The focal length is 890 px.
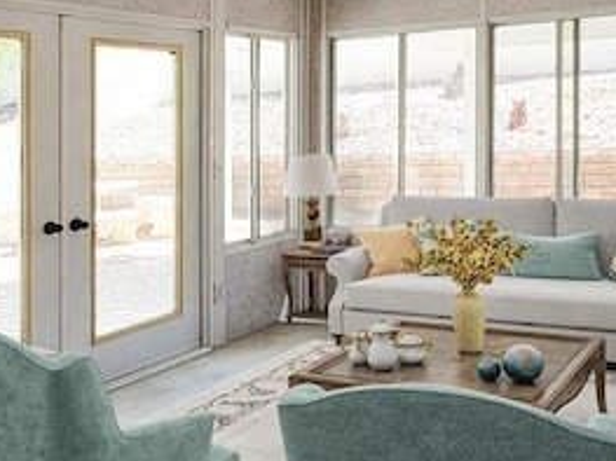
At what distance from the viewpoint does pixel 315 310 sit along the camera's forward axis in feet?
22.2

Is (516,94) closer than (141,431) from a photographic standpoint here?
No

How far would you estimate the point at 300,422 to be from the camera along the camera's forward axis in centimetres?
170

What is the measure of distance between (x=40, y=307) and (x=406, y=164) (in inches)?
126

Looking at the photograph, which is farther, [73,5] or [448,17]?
[448,17]

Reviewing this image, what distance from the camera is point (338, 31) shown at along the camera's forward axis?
685cm

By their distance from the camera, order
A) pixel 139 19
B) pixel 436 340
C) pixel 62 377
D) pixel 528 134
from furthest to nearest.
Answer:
pixel 528 134
pixel 139 19
pixel 436 340
pixel 62 377

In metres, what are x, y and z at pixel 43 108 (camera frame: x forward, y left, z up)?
(4.43, 1.31, 0.60)

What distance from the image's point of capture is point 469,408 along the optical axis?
1525 millimetres

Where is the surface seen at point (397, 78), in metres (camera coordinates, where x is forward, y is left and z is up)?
(6.77, -0.68, 1.16)

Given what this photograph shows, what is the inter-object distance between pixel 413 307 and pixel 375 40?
2.46m

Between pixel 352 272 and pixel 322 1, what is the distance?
2.38 metres

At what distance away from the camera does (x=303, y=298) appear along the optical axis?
6.77m

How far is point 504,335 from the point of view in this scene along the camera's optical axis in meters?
4.14

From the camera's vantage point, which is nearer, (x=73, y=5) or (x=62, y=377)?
(x=62, y=377)

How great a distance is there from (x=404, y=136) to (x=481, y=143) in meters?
0.64

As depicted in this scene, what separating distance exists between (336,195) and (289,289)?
759 millimetres

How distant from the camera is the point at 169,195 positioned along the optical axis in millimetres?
5422

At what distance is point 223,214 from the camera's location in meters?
5.87

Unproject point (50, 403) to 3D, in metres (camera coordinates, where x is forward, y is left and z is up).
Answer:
(2.12, 0.61, -0.41)

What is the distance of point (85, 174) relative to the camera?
186 inches

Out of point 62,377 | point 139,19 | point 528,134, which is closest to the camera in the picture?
point 62,377

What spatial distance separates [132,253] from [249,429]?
4.88 ft
